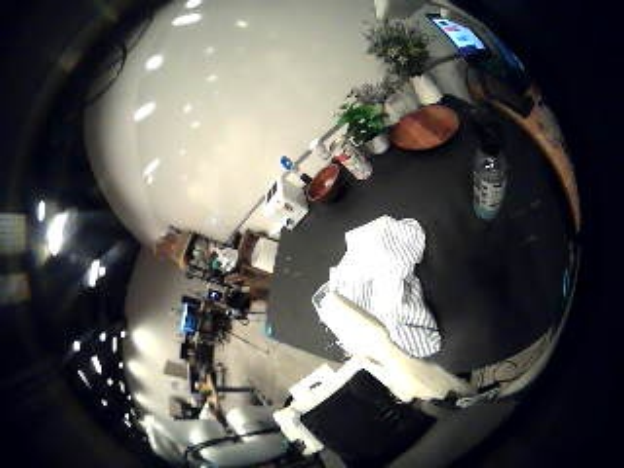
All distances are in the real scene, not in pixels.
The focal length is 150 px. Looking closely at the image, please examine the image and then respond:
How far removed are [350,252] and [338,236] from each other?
17.8 cm

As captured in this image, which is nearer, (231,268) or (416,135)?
(416,135)

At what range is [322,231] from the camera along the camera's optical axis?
61.5 cm

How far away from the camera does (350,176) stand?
62.8 cm

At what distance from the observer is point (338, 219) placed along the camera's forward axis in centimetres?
57.2

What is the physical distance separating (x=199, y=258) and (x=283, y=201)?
3.851ft

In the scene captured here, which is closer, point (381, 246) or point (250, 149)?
point (381, 246)

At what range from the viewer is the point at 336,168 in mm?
604

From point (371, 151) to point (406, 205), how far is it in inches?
11.81

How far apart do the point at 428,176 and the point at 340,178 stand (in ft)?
1.028

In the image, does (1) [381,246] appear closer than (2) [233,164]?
Yes

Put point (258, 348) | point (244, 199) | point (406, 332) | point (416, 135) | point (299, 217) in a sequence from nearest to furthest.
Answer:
point (406, 332) → point (416, 135) → point (299, 217) → point (244, 199) → point (258, 348)

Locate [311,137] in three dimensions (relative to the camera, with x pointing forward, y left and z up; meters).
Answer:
(0.713, -0.008, 0.507)

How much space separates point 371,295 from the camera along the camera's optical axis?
0.966ft

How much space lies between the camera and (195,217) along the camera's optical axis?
1.523m

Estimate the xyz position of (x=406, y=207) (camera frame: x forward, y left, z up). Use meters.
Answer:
(0.367, -0.273, 0.067)

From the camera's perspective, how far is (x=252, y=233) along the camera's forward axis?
1498mm

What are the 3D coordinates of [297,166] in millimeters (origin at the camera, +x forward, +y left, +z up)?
(658, 57, 304)

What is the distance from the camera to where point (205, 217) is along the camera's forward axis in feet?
4.931

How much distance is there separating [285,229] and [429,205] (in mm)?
757

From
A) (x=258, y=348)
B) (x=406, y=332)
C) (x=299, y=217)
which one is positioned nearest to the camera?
(x=406, y=332)

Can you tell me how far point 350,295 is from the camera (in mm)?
304

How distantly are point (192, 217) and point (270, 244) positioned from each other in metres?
1.169
